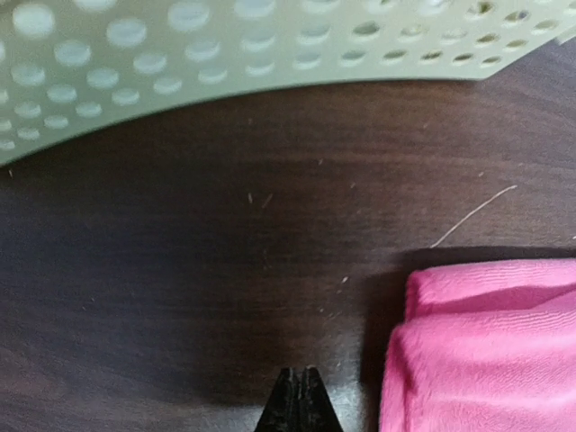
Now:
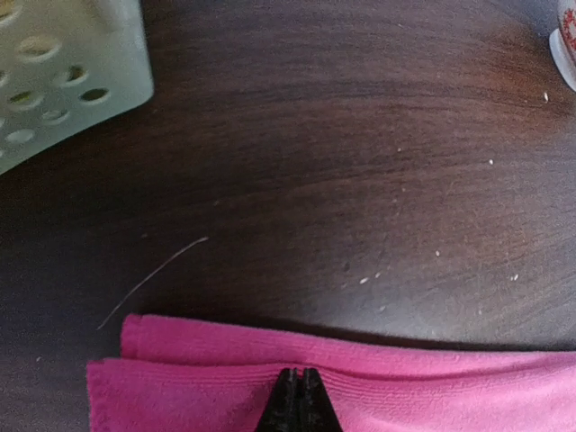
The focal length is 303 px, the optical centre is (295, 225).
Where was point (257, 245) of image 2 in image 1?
[536, 198]
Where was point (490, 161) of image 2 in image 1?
out of view
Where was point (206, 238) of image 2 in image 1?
[516, 185]
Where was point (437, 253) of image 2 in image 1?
out of view
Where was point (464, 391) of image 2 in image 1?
out of view
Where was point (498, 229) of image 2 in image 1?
out of view
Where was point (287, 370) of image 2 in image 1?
on the gripper
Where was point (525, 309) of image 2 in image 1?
out of view
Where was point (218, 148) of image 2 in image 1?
[518, 129]
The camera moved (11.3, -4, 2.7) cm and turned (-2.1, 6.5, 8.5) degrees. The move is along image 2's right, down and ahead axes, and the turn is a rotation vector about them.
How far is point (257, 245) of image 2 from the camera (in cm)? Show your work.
Match in image 1: (536, 198)
Lens distortion: too large to triangulate
Depth ≈ 10.0 cm
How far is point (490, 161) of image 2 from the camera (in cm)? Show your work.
Match in image 1: out of view, so can't triangulate
Depth ≈ 11.8 cm
